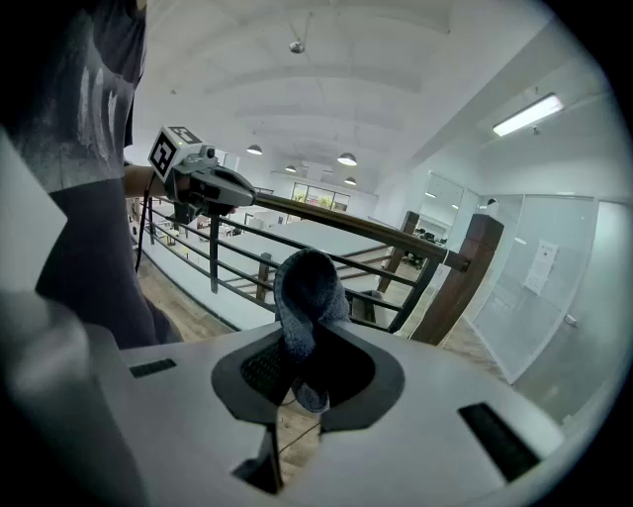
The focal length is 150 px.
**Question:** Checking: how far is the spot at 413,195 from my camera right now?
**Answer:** Around 265 cm

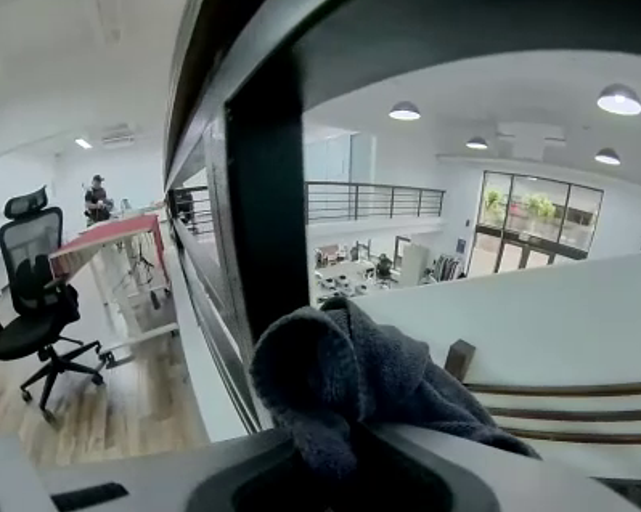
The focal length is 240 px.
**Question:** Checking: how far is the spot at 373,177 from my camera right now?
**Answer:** Around 593 cm

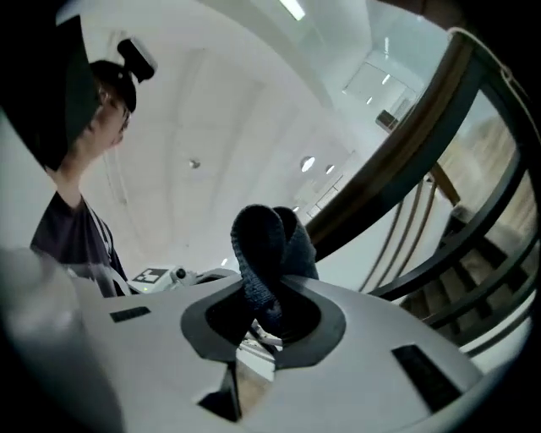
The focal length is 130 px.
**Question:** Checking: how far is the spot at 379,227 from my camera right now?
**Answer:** Around 126 cm

